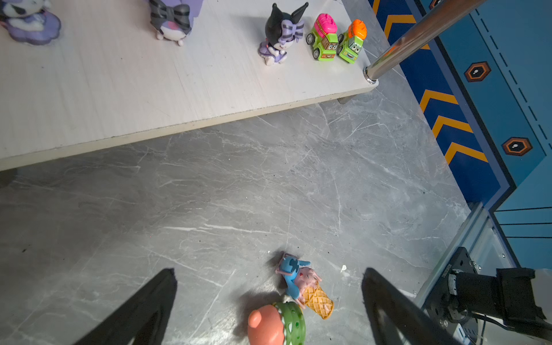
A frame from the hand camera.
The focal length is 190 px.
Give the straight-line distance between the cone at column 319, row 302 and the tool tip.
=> roughly 169 mm
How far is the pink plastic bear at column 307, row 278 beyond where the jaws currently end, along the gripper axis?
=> roughly 85 mm
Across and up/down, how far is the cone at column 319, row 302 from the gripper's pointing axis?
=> right by 60 mm and down by 140 mm
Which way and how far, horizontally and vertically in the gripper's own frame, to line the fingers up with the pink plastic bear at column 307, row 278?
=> right by 47 mm and down by 119 mm
